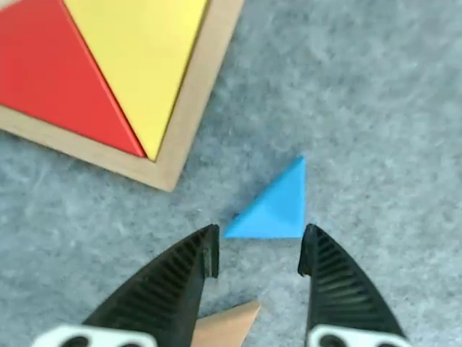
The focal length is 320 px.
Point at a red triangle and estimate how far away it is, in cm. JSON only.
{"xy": [52, 79], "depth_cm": 11.9}
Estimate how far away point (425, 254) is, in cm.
14.6
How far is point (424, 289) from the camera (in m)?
0.152
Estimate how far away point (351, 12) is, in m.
0.119
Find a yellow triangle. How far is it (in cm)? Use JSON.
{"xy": [140, 40], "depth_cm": 11.5}
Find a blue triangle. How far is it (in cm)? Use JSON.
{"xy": [275, 216], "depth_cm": 13.3}
